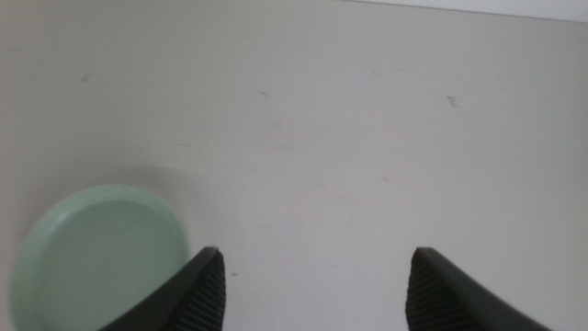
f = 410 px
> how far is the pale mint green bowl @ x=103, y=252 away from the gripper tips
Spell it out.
Thirty-nine centimetres
